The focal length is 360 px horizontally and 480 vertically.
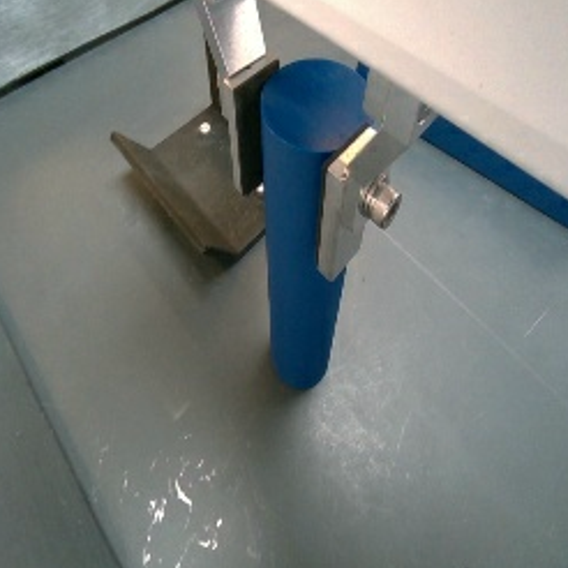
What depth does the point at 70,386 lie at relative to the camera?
234 mm

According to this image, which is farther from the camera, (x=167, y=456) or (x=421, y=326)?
(x=421, y=326)

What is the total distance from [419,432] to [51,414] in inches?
9.24

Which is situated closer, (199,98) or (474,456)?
(474,456)

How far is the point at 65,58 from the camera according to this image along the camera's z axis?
14.85 inches

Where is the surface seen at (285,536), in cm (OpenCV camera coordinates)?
(0.1, 10.8, 20.3)

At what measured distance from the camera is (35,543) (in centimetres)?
18.3

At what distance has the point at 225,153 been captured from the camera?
0.318 metres

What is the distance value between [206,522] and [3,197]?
266 millimetres

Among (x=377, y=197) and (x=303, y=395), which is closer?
(x=377, y=197)

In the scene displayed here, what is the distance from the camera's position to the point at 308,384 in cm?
23.5

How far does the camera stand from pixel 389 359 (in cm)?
25.1

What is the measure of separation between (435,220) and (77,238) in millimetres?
293

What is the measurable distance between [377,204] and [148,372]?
186 mm

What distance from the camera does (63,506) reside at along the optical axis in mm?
192

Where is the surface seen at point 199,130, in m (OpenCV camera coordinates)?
(-0.077, -0.106, 0.328)

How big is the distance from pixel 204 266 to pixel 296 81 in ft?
0.546

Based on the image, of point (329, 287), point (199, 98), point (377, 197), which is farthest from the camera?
point (199, 98)

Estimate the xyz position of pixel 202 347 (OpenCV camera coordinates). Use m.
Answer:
(-0.057, 0.033, 0.249)

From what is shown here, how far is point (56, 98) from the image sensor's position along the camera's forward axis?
0.353 meters

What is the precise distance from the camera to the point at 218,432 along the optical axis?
22.6cm

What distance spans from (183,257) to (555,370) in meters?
0.275

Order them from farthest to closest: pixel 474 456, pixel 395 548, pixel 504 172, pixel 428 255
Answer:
1. pixel 504 172
2. pixel 428 255
3. pixel 474 456
4. pixel 395 548
